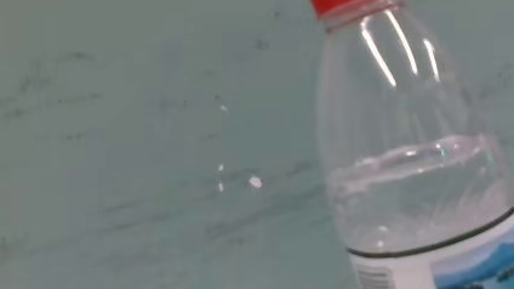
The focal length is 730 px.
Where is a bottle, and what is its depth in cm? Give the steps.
Location: (427, 219)
Edges: (336, 220), (504, 168)
Size in pixels = √((504 − 336)² + (220 − 168)²) = 176 px
Physical size ≈ 6.0 cm
Distance = focal length × physical size / size in pixels = 730 × 6.0 / 176 = 24.9 cm
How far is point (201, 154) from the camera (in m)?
0.520
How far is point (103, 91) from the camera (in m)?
0.488
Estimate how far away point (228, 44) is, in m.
0.520
